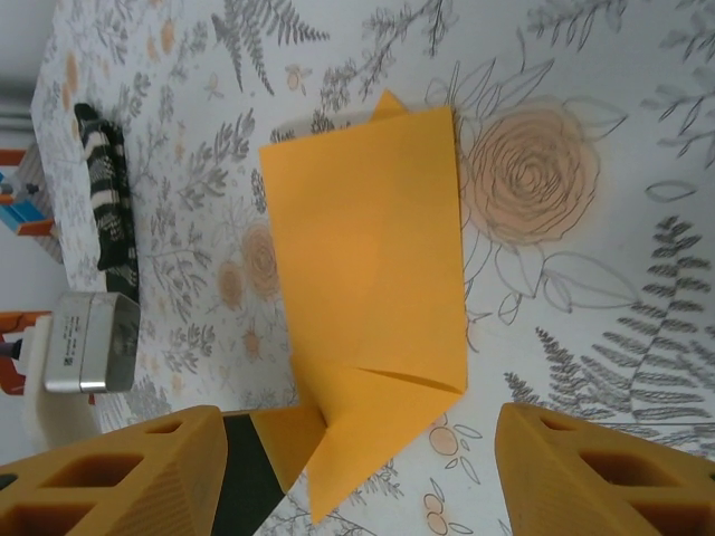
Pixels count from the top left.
Q: What's the depth to the sock at (106, 190)? In m, please.
A: 0.364
Q: Is the spot at pixel (375, 440) or the spot at pixel (246, 233) the nearer one?
A: spot at pixel (375, 440)
Q: Estimate the camera's range to the spot at pixel (187, 511). In m, please.
A: 0.076
Q: What's the range from the camera to the spot at pixel (362, 60)? In m, please.
A: 0.164
